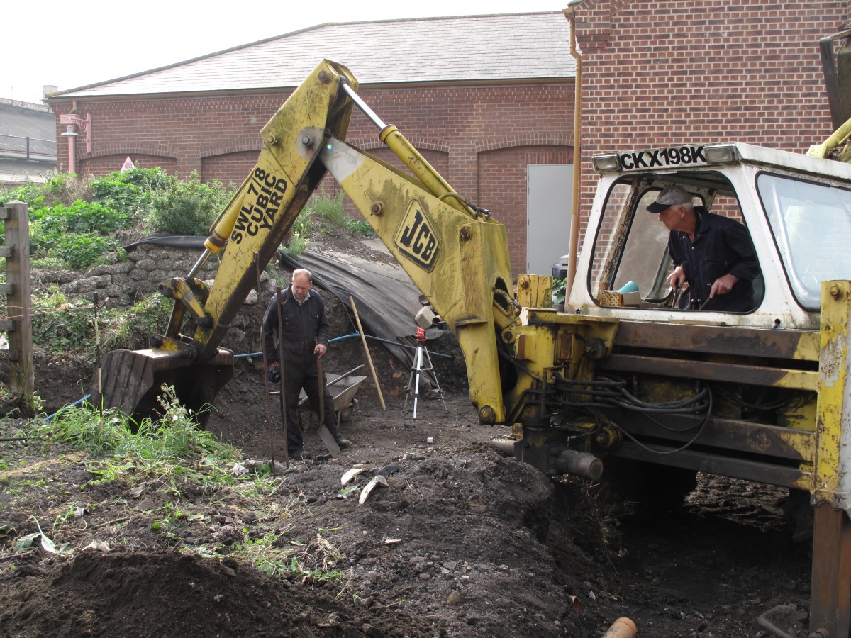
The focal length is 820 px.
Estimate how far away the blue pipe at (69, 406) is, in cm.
683.6
